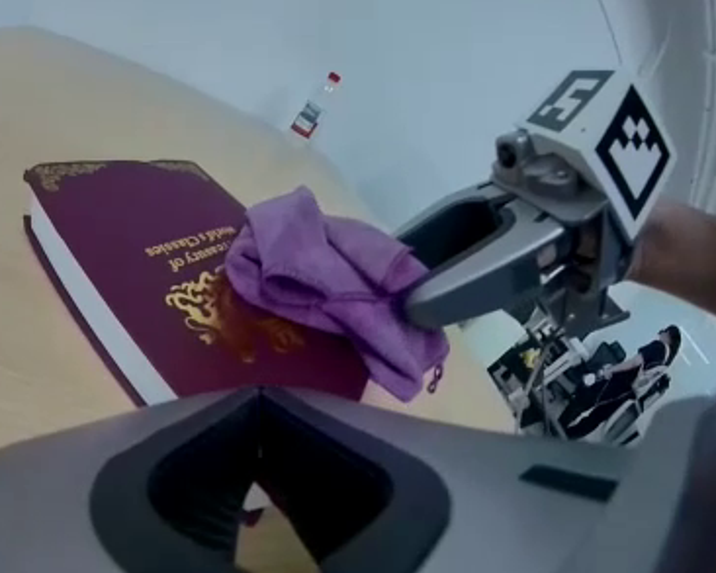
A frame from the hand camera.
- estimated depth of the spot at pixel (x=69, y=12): 30.1 cm
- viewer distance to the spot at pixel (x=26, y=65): 18.0 cm
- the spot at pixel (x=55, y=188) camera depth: 9.8 cm
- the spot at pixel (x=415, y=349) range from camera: 19.1 cm
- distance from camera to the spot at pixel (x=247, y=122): 66.2 cm
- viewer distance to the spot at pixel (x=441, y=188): 127.6 cm
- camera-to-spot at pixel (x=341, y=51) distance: 72.7 cm
